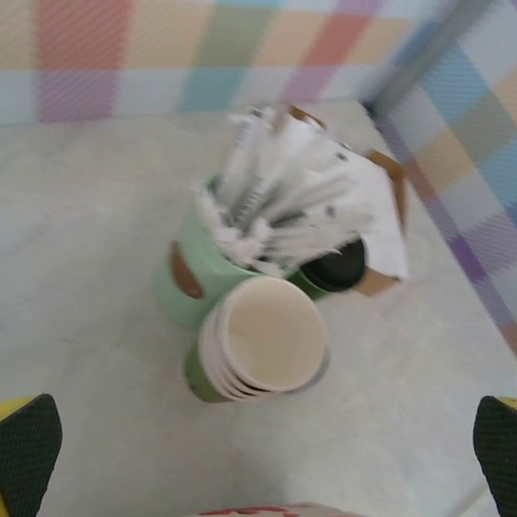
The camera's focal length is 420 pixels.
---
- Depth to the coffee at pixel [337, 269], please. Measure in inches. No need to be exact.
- 16 in
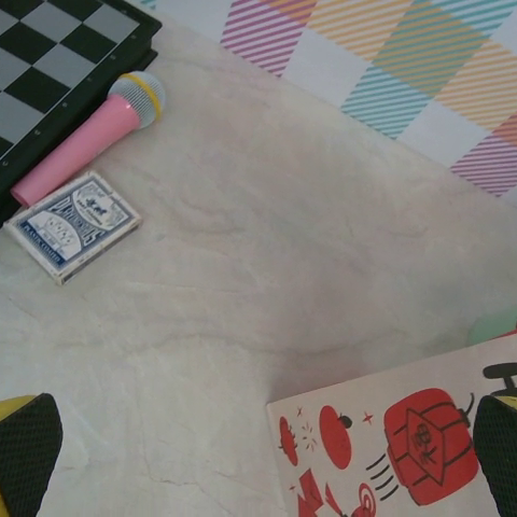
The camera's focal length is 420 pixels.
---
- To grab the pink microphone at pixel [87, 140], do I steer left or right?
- left
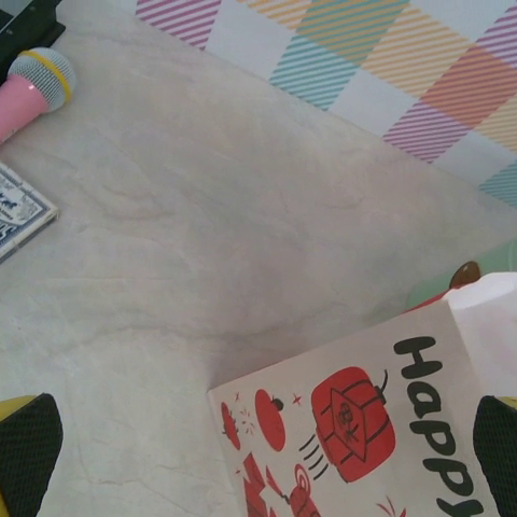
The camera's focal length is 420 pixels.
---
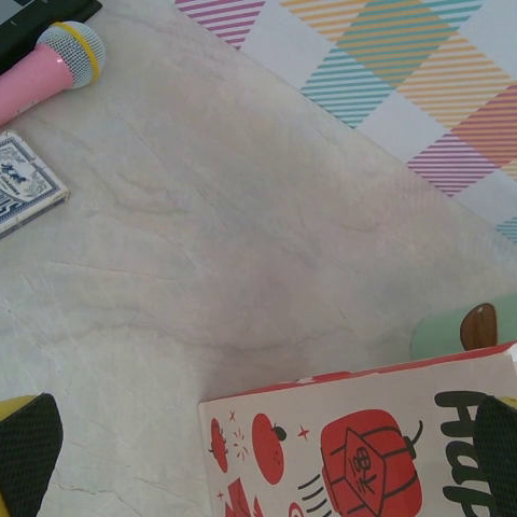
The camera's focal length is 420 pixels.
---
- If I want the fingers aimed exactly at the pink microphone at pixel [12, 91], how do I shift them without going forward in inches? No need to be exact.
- 8 in left, 2 in up
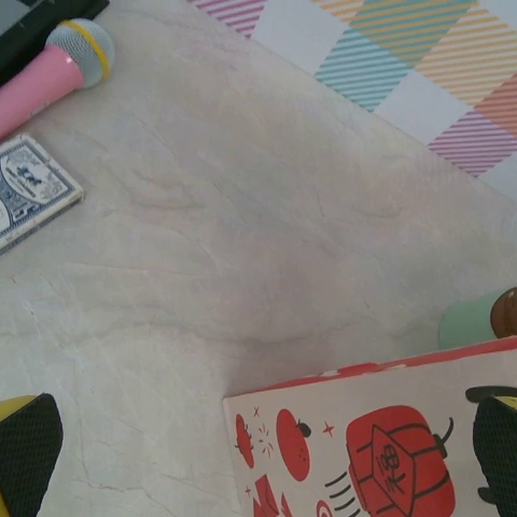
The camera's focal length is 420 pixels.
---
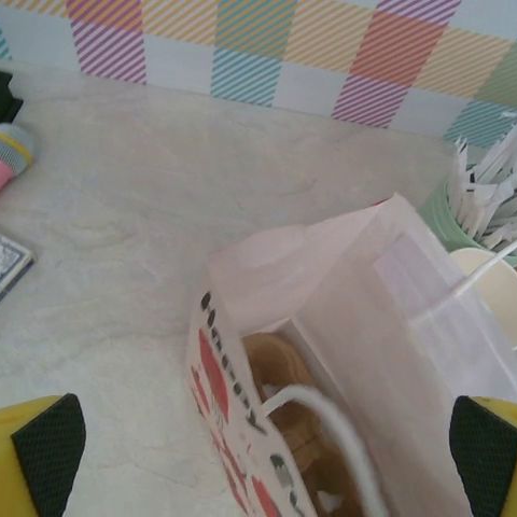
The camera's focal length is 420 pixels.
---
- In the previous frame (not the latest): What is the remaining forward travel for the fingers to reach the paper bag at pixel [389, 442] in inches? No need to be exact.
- 2 in
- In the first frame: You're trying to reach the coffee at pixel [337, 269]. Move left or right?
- right
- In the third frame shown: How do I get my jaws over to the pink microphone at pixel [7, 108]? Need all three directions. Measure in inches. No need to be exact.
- 8 in left, 1 in up, 12 in forward
